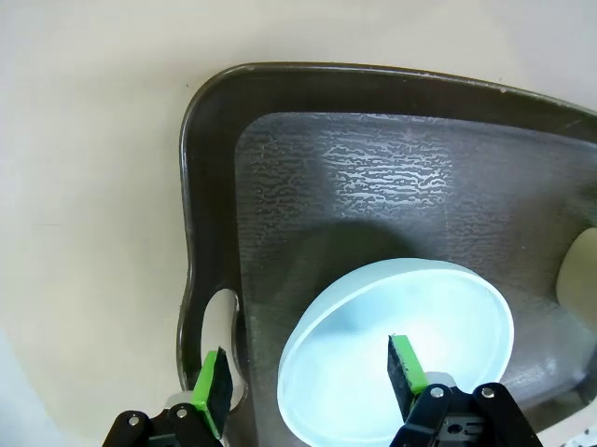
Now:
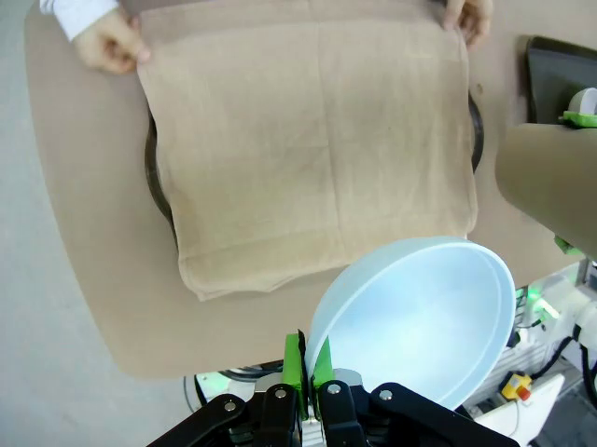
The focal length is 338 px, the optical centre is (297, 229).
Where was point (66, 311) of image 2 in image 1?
hidden
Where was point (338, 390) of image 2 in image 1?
on the gripper
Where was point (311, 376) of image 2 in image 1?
on the gripper
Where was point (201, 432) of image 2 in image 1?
on the gripper
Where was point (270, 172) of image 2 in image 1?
hidden
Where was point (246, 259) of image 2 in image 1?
out of view
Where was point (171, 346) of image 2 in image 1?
out of view
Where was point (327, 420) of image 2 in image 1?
on the gripper
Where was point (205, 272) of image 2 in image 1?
out of view
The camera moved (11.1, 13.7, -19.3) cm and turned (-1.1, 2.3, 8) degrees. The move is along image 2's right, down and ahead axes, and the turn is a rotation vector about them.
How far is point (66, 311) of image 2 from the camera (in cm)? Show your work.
Same point in image 1: hidden, so can't triangulate
Depth ≈ 132.4 cm
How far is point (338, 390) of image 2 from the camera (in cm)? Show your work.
Same point in image 1: it moves with the camera, so can't triangulate
Depth ≈ 9.5 cm
